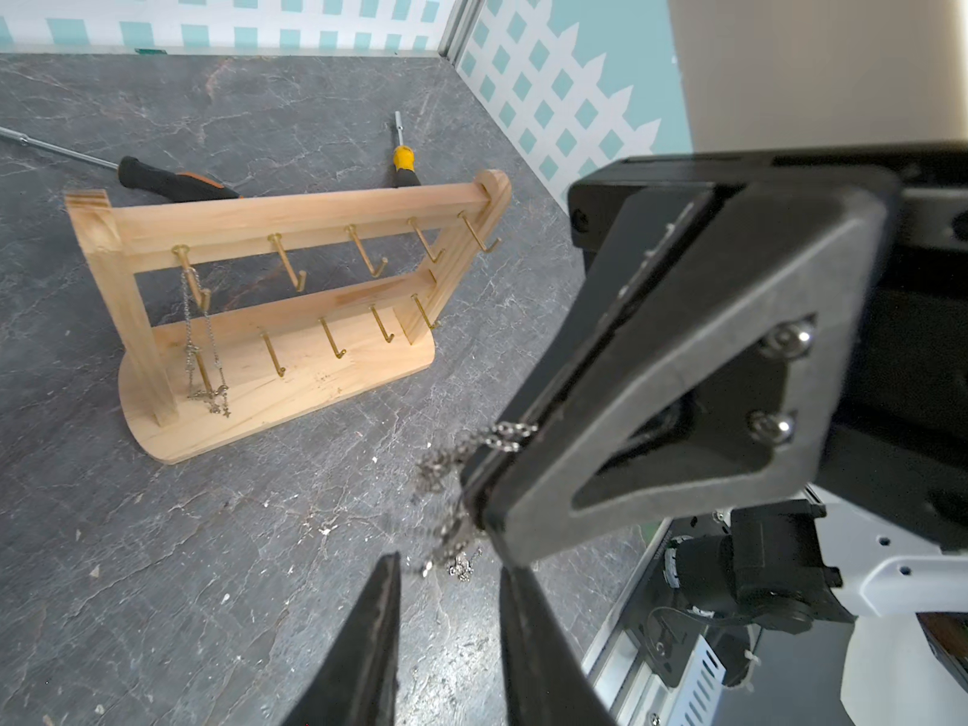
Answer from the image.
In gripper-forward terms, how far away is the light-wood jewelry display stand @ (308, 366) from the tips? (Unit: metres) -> Close to 0.241 m.
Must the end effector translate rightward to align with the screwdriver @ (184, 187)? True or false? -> False.
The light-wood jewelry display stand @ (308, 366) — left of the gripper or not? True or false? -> True.
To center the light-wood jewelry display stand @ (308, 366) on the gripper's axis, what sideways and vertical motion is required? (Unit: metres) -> Move the gripper 0.119 m left and 0.078 m down.
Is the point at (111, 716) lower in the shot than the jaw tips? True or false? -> True.
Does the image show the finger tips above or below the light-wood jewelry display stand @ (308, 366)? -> The finger tips appear below the light-wood jewelry display stand @ (308, 366) in the image.
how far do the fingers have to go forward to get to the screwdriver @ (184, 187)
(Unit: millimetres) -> That'd be 310 mm.
